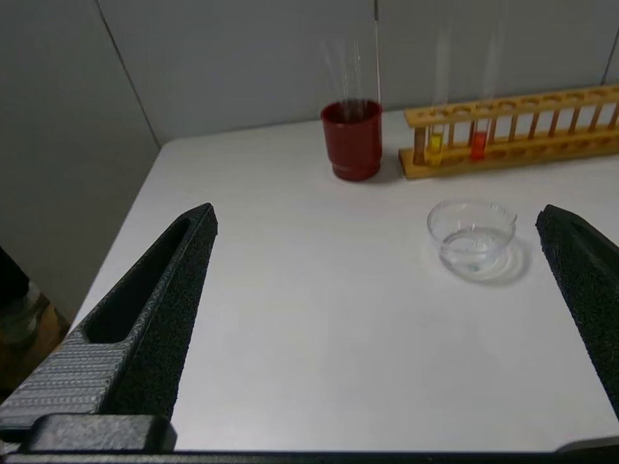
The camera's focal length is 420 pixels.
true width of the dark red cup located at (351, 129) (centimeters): 7.2
